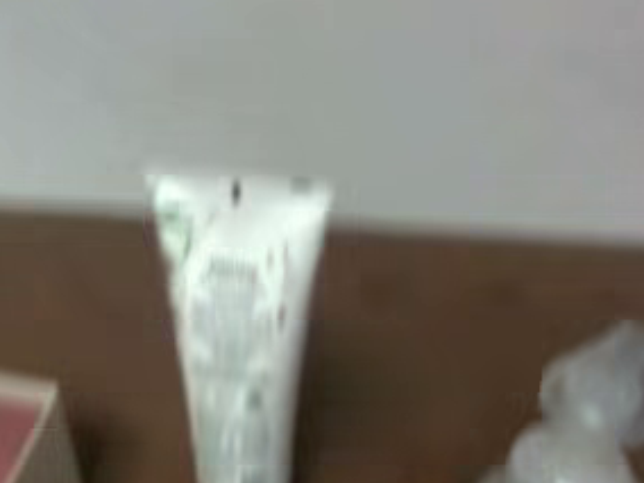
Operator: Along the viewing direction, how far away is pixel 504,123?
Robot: The distance between the lens and pixel 504,123 is 23.2 inches.
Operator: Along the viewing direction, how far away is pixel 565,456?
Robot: The distance between the lens and pixel 565,456 is 10.9 inches.
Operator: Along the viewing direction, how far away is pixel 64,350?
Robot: The distance between the lens and pixel 64,350 is 19.4 inches.
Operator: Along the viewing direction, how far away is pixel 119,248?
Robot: The distance between the lens and pixel 119,248 is 23.6 inches.
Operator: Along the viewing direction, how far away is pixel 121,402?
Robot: The distance between the lens and pixel 121,402 is 18.0 inches.
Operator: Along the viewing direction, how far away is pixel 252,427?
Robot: The distance between the lens and pixel 252,427 is 13.2 inches.
